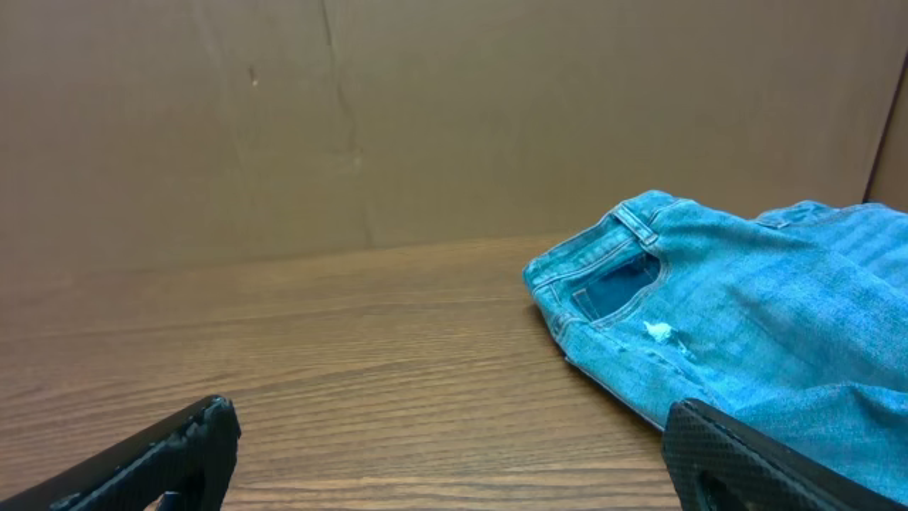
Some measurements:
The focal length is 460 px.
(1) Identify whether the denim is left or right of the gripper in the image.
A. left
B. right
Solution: B
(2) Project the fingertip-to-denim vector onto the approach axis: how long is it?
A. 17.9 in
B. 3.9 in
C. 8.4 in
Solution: C
